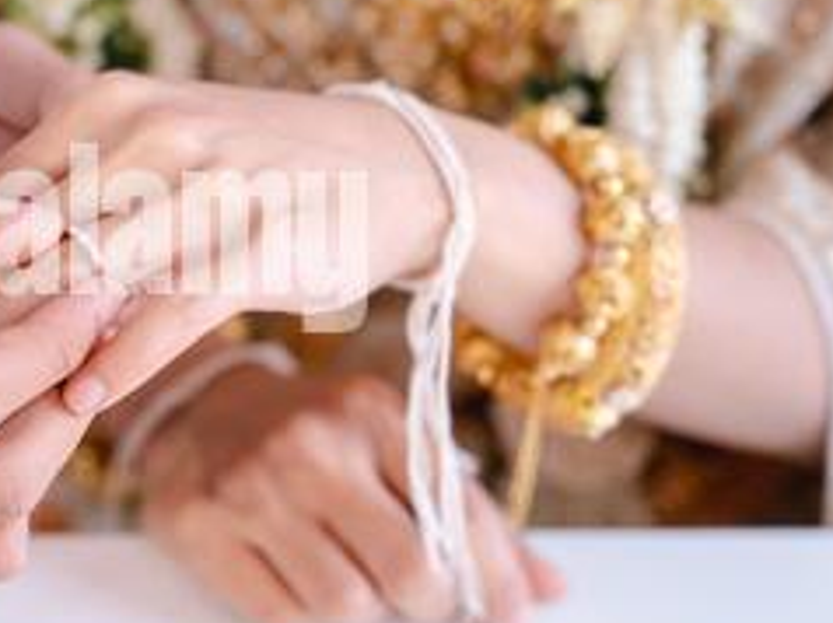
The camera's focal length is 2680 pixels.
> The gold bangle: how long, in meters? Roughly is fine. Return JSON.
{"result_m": 0.11}
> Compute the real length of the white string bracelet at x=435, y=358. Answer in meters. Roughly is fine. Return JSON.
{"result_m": 0.15}
